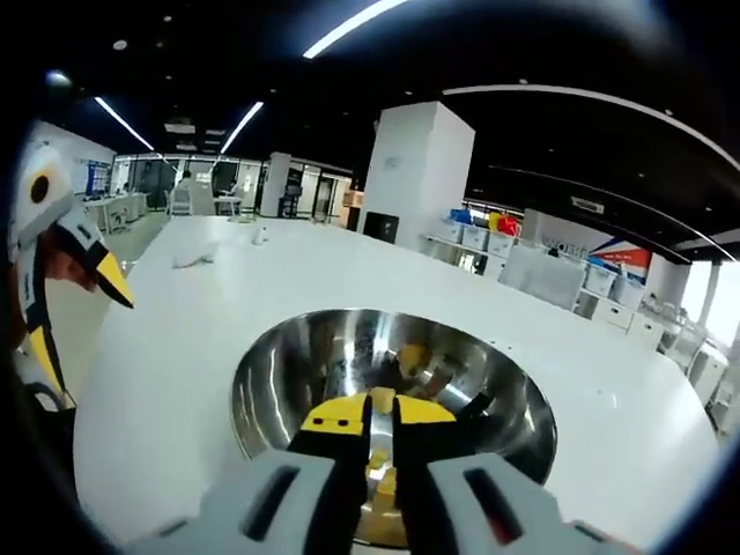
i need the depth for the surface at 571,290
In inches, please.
About 37.5 inches.

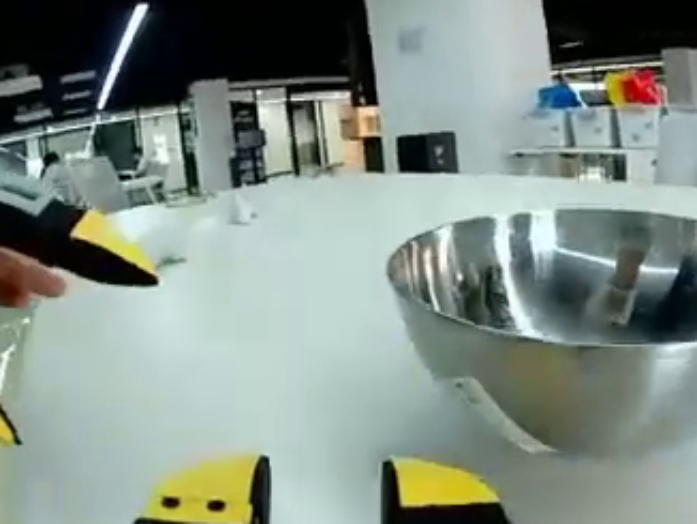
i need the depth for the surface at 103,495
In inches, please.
About 7.0 inches.

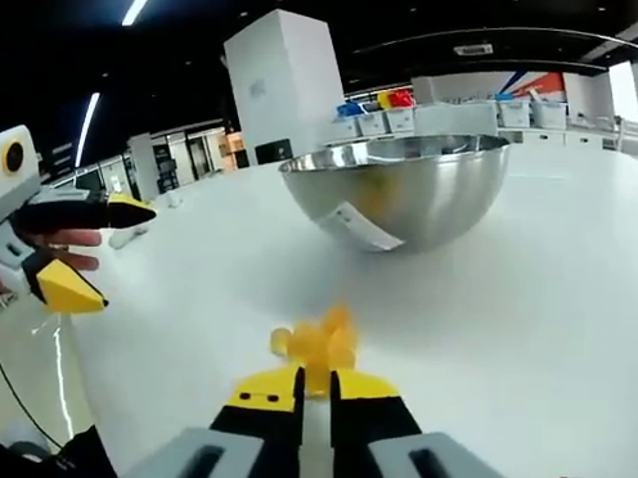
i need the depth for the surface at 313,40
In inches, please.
About 108.0 inches.

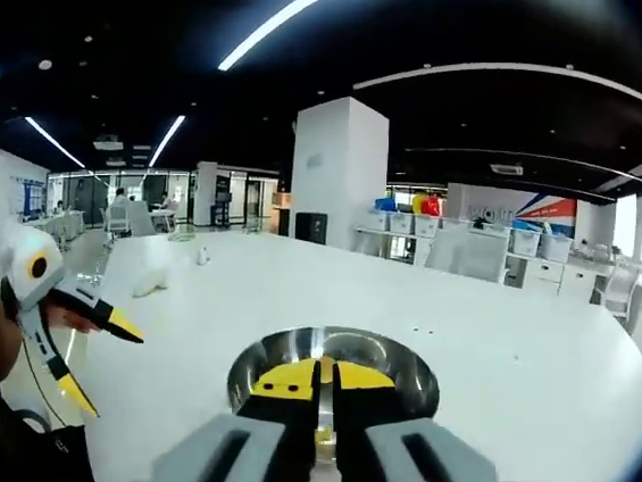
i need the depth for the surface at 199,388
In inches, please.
About 9.9 inches.

